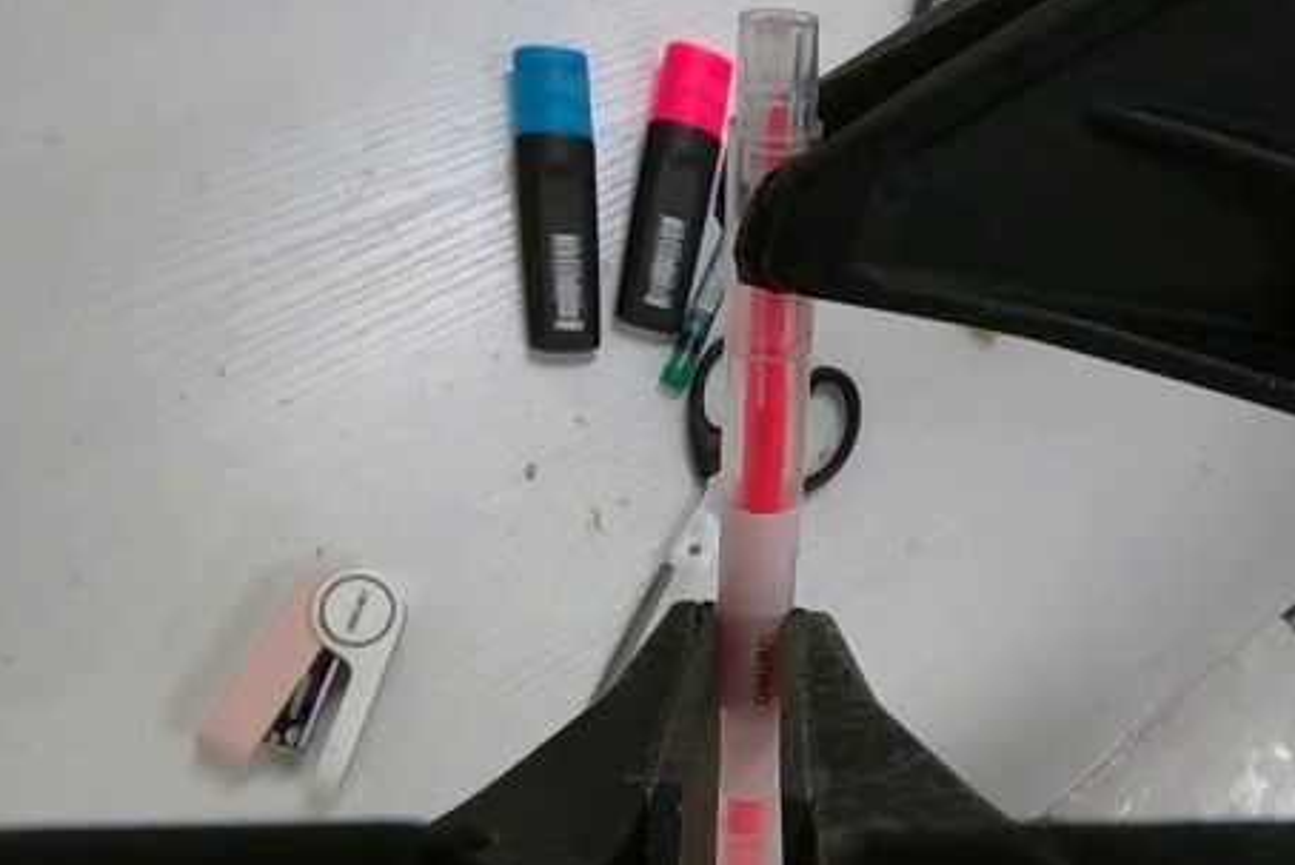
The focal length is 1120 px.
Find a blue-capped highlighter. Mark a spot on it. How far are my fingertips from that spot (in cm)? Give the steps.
Where the fingertips would meet: pixel (760, 629), depth ≈ 14.9 cm
Blue-capped highlighter: pixel (551, 98), depth ≈ 37.8 cm
Forward = object depth - fingertip depth = 37.8 - 14.9 = 22.9 cm
Right of the fingertips ≈ -8.0 cm
Down from the fingertips ≈ -15.5 cm
Distance = √(forward² + right² + down²) = √(22.9² + (-8.0)² + (-15.5)²) = 28.8 cm
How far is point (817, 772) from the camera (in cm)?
8.9
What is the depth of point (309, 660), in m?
0.32
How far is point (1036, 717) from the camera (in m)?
0.43
